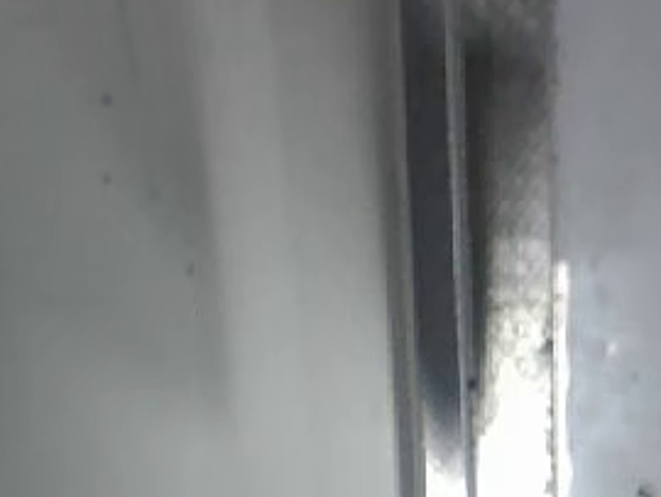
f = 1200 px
Operator: Let me know the depth of pixel (1,192). Measure in meters.
Robot: ~0.138 metres
Operator: I want to know how far pixel (365,118) is from the camera. Measure in meters.
Robot: ~0.135 metres
Operator: What depth does the camera see pixel (402,172) at? Measure in meters.
Robot: ~0.137 metres
Operator: What depth does the camera see pixel (481,341) at? Measure in meters.
Robot: ~0.143 metres
Operator: How far away does pixel (446,390) sit from the point where this was shot? Measure in meters.
Robot: ~0.145 metres
Operator: At what distance from the camera does pixel (368,209) appear? Measure in meters.
Robot: ~0.138 metres
